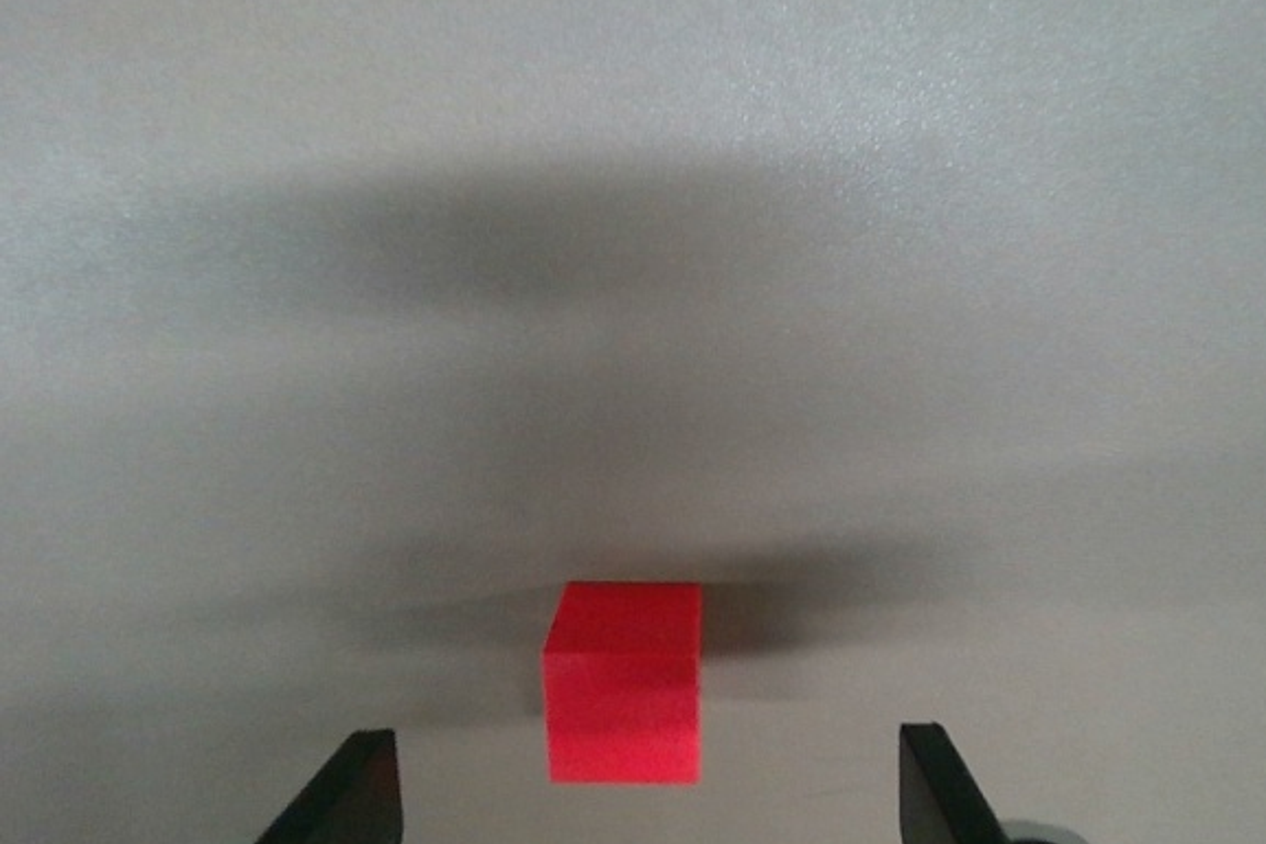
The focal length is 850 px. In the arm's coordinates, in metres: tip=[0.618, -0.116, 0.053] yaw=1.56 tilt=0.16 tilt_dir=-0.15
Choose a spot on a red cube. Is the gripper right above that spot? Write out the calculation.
Red cube: pixel (622, 658)
Where the gripper would land: (660, 664)
Offset right in the image ≈ -0.008 m
Offset up in the image ≈ 0.002 m
Image right, in the arm's axes = (cos(yaw), sin(yaw)) = (cos(1.56), sin(1.56)) = (0.011, 1.000)
Image up, in the arm's axes = (-sin(yaw), cos(yaw)) = (-1.000, 0.011)
Move = offset right × image right + offset up × image up = -0.008 × (0.011, 1.000) + 0.002 × (-1.000, 0.011) = (-0.002, -0.008) m
New position = tip + move = (0.618, -0.116) + (-0.002, -0.008) = (0.616, -0.124) m
Distance to move = √((-0.002)² + (-0.008)²) = 0.008 m
Lined up (within 0.02 m)? 0.008 < 0.02, so yes
